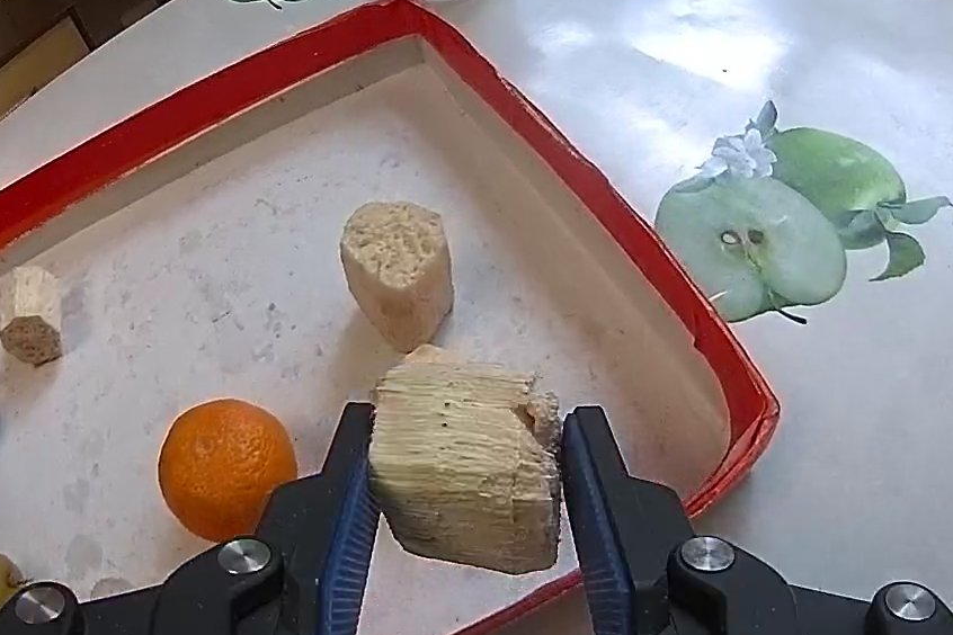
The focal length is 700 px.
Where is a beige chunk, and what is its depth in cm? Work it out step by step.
Position in the image: (465, 480)
Opposite edges: (369, 449), (558, 468)
Span in pixels = √((558 − 369)² + (468 − 449)²) = 190 px
Real span ≈ 2.9 cm
Distance from the camera = focal length × real span ÷ span in pixels = 700 × 2.9 ÷ 190 = 10.7 cm
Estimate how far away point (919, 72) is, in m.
0.228
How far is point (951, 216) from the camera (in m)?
0.185
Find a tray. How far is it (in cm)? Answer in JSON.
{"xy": [184, 230], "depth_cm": 23.3}
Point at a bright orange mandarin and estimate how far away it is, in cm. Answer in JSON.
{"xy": [228, 454], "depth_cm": 14.6}
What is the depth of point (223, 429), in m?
0.150
